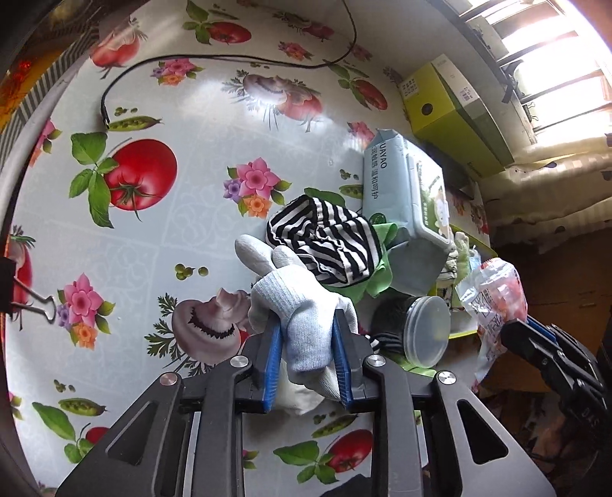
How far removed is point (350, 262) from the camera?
0.176 meters

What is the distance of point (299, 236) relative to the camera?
191mm

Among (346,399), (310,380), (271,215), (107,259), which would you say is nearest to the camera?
(346,399)

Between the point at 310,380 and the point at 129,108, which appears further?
the point at 129,108

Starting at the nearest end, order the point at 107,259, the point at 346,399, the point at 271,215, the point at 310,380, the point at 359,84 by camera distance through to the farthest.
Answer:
the point at 346,399 < the point at 310,380 < the point at 107,259 < the point at 271,215 < the point at 359,84

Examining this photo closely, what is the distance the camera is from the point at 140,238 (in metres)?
0.148

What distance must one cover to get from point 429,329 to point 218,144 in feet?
0.847

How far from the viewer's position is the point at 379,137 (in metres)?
0.239

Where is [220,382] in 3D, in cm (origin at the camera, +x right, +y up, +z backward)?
(-2.8, -4.2, -6.8)

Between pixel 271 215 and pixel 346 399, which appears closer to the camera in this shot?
pixel 346 399

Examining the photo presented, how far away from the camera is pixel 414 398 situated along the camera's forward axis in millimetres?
63

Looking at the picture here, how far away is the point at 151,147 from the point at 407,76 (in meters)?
0.516

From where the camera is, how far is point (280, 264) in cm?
12.2

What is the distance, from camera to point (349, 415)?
0.677ft

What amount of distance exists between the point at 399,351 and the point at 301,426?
0.388 ft

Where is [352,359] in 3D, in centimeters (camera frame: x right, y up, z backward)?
(1.8, -3.8, -7.9)

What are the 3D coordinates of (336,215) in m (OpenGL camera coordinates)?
(0.028, 0.037, -0.204)

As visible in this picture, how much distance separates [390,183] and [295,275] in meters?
0.154

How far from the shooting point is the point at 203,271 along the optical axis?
0.552 feet

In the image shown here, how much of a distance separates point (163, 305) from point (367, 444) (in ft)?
0.892

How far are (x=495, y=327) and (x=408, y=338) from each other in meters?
0.089

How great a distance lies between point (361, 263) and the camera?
0.176 meters

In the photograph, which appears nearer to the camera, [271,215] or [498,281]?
[498,281]
